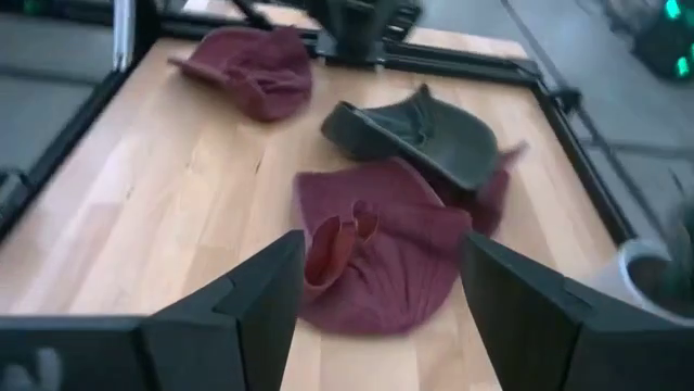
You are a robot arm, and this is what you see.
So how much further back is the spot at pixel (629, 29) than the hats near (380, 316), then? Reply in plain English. The camera's distance to the spot at pixel (629, 29) is greater than its distance to the hats near (380, 316) by 2937 mm.
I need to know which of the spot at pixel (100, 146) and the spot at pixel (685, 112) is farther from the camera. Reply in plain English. Comparing the spot at pixel (685, 112) and the spot at pixel (100, 146), the more distant object is the spot at pixel (685, 112).
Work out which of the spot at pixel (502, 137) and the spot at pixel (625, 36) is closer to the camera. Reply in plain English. Of the spot at pixel (502, 137) and the spot at pixel (625, 36), the lower depth value goes to the spot at pixel (502, 137).
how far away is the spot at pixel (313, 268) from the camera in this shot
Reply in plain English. The spot at pixel (313, 268) lies at roughly 360 mm from the camera.
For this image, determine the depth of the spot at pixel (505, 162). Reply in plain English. The distance from the camera to the spot at pixel (505, 162) is 520 mm.
